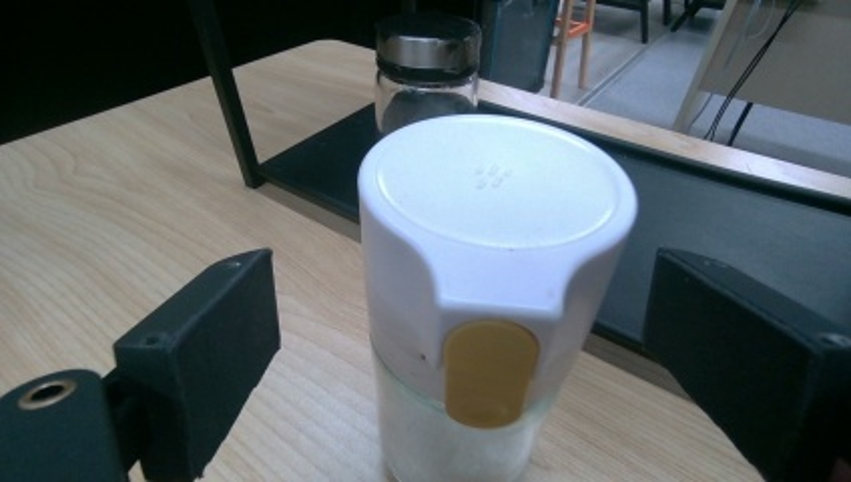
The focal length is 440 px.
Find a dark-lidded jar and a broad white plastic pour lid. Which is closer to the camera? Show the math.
Dark-lidded jar: pixel (426, 43), depth ≈ 20.6 cm
Broad white plastic pour lid: pixel (498, 201), depth ≈ 8.7 cm
Comparison: 8.7 < 20.6
Closer to the camera: broad white plastic pour lid
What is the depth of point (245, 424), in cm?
18.3
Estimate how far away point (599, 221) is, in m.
0.083
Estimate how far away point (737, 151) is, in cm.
36.8
